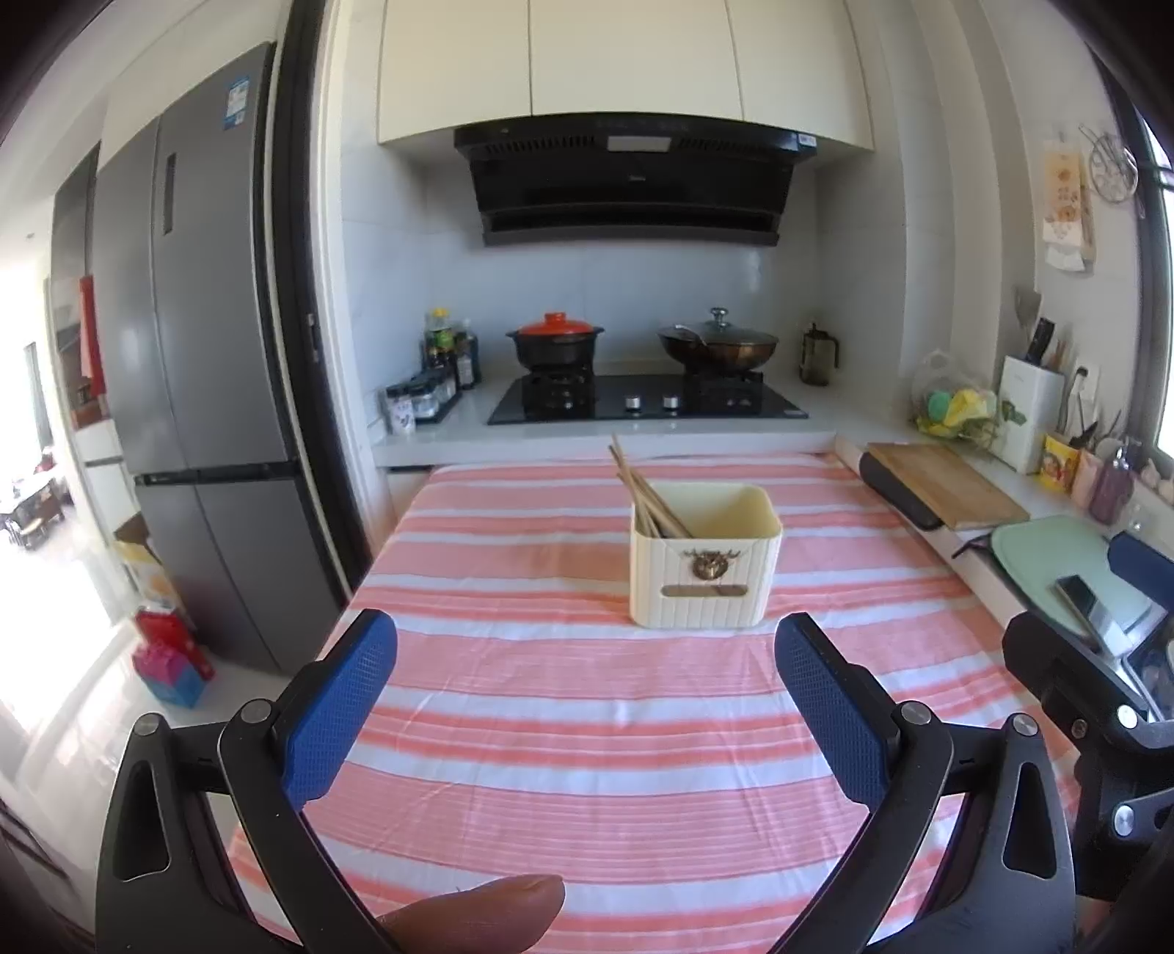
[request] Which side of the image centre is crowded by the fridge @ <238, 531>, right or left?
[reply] Left
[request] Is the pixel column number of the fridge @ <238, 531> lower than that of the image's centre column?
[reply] Yes
